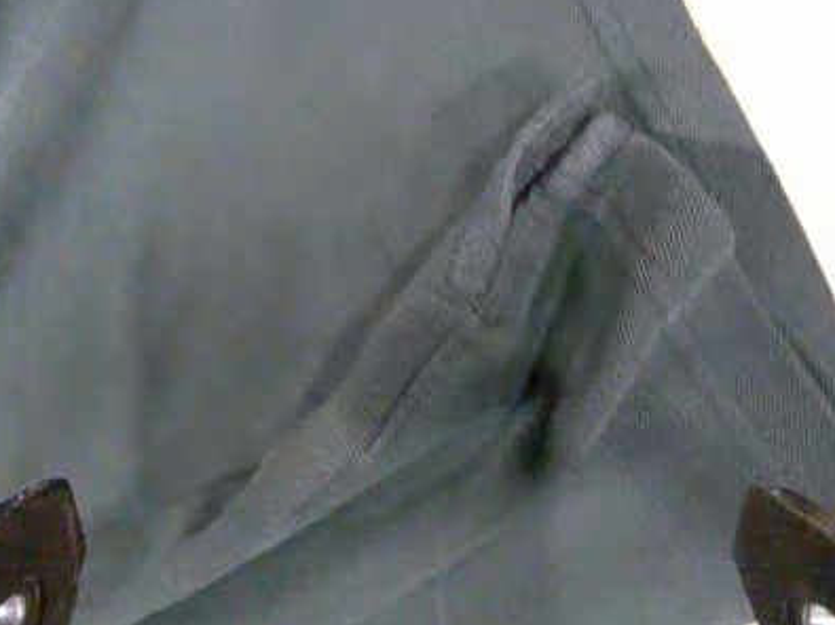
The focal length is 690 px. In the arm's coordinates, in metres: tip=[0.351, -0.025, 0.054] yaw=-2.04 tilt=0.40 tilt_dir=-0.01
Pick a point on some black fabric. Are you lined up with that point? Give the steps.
Black fabric: pixel (277, 235)
Spot straight below the gripper: (477, 395)
Error right in the image: about -0.049 m
Error up in the image: about 0.037 m
Image right, in the arm's axes = (cos(yaw), sin(yaw)) = (cos(-2.04), sin(-2.04)) = (-0.452, -0.892)
Image up, in the arm's axes = (-sin(yaw), cos(yaw)) = (0.892, -0.452)
Move = error right * image right + error up * image up = -0.049 * (-0.452, -0.892) + 0.037 * (0.892, -0.452) = (0.055, 0.027) m
Target = tip + move = (0.351, -0.025) + (0.055, 0.027) = (0.406, 0.002) m
Distance to move = sqrt(0.055^2 + 0.027^2) = 0.061 m
Lined up (within 0.02 m)? 0.061 >= 0.02, so no
